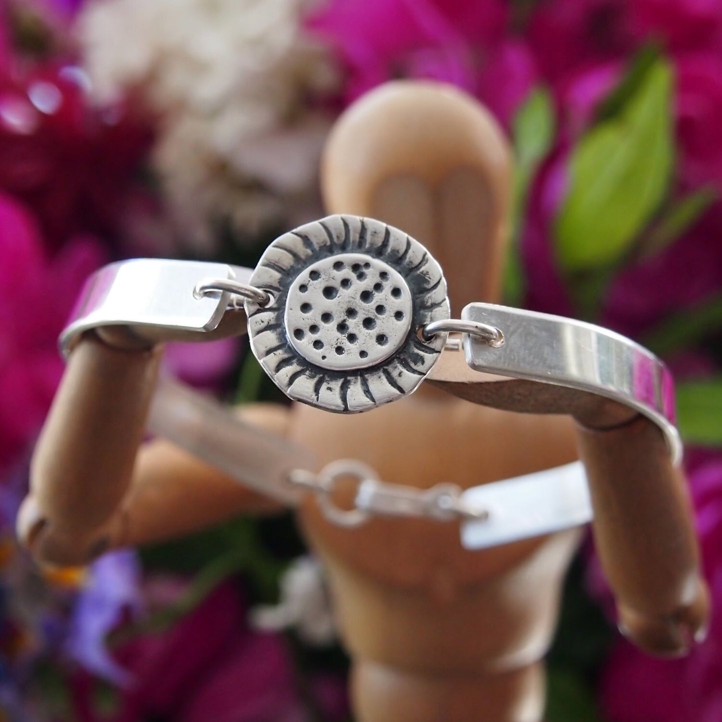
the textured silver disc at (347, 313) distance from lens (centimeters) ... 13.6
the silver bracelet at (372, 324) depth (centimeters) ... 13.5
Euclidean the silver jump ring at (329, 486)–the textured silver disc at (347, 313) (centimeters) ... 4.7
